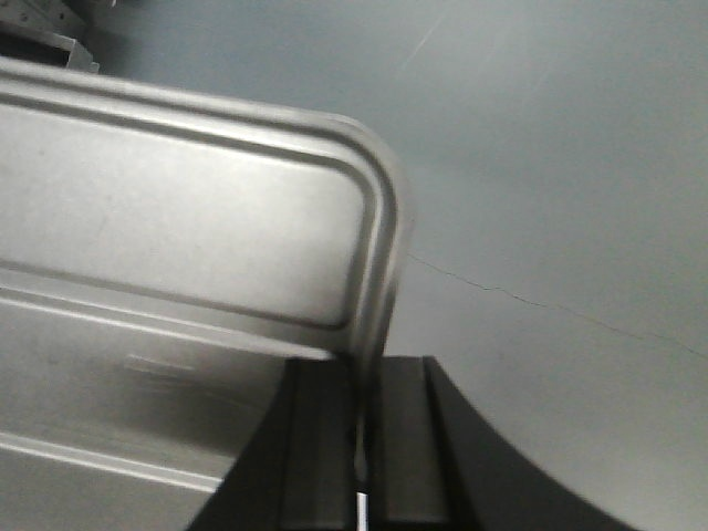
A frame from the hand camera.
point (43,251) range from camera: 0.129 meters
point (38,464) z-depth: 0.150 meters
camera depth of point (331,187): 0.119 meters
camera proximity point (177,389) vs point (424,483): Point (424,483)
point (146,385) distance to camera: 0.134 meters
